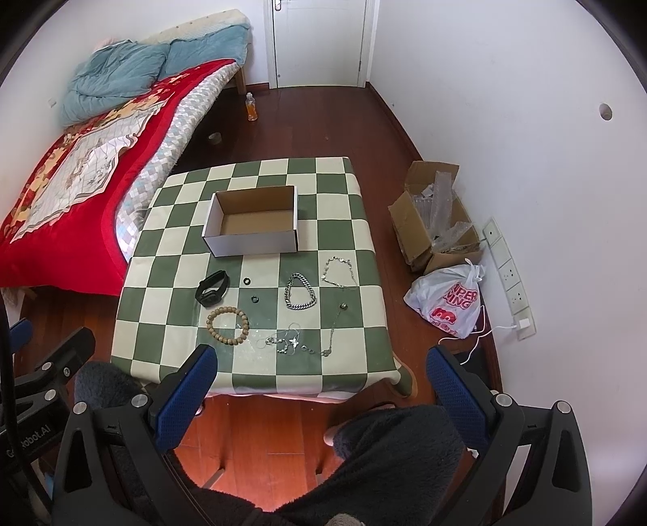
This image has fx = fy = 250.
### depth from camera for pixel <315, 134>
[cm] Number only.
148

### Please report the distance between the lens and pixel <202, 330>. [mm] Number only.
420

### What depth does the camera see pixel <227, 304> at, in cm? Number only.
45

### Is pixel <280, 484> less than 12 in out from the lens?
nope

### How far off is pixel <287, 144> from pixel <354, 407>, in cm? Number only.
148

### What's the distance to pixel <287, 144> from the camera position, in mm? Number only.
1416

